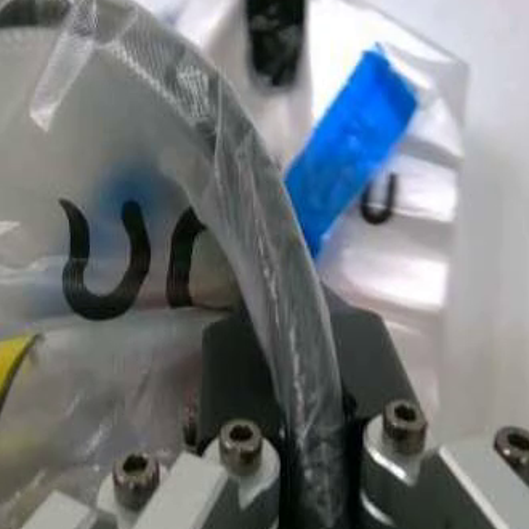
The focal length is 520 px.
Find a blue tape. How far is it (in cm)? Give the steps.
Pixel: (367, 116)
Opposite edges: (313, 131), (374, 172)
Size in pixels = √((374 − 313)² + (172 − 131)²) = 73 px
Actual size ≈ 5.2 cm
Depth = focal length × actual size / size in pixels = 520 × 5.2 / 73 = 37.0 cm
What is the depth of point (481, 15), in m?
0.393
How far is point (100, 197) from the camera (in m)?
0.139
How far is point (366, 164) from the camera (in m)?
0.371
